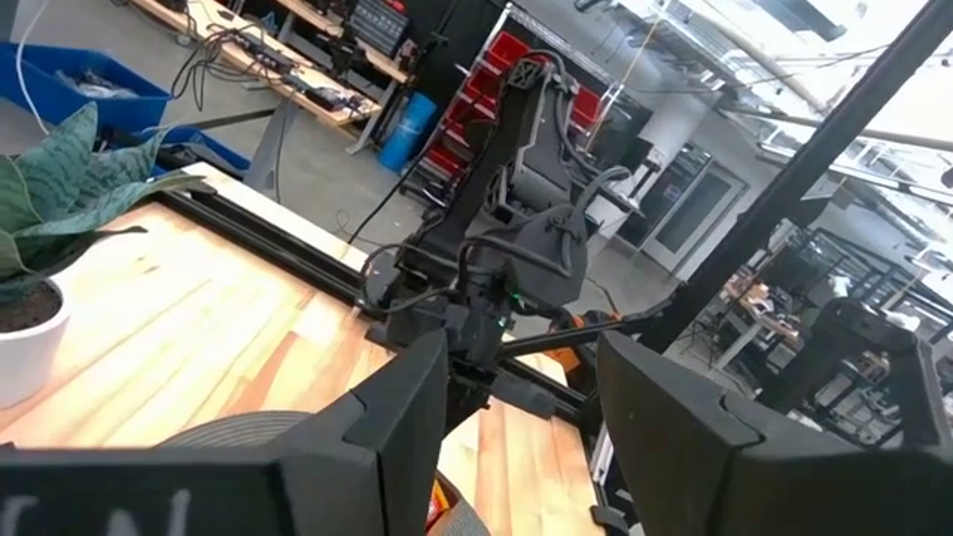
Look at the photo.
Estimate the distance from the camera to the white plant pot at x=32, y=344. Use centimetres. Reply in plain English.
The depth of the white plant pot is 33.4cm.

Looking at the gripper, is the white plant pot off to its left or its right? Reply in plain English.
Relative to the end effector, the white plant pot falls on the left.

